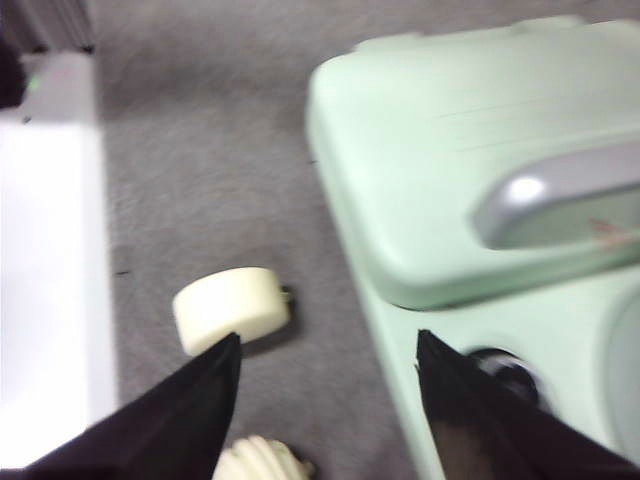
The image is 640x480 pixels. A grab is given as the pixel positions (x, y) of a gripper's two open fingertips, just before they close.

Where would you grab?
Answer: [[216, 259], [250, 377]]

